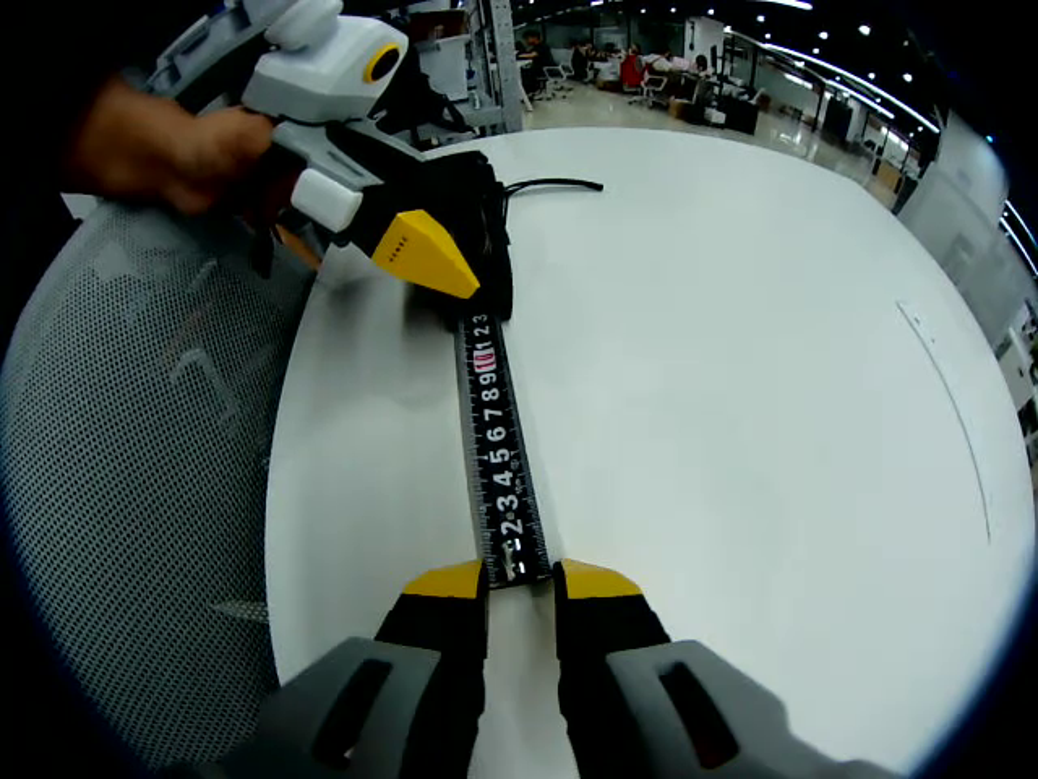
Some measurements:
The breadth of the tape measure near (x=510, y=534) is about 2.4 centimeters.
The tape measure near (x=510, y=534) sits 11.5 centimeters from the camera.
